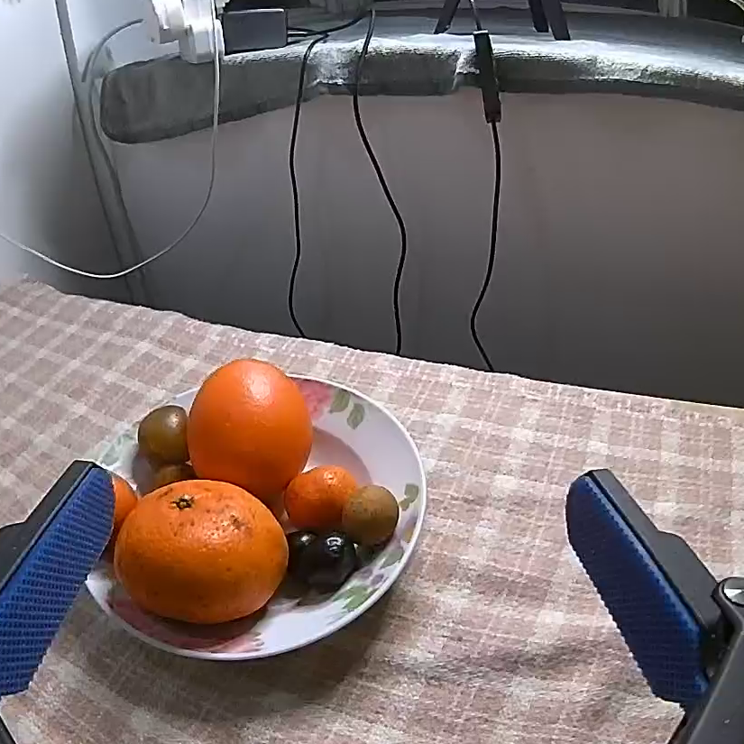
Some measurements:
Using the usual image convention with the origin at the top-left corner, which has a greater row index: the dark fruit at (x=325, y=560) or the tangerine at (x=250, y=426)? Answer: the dark fruit
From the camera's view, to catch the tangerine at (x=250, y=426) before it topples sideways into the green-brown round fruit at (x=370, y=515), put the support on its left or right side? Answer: right
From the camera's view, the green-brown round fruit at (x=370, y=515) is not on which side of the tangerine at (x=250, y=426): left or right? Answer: left
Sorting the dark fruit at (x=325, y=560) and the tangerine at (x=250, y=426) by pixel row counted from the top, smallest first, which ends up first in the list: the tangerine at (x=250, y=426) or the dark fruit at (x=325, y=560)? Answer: the tangerine
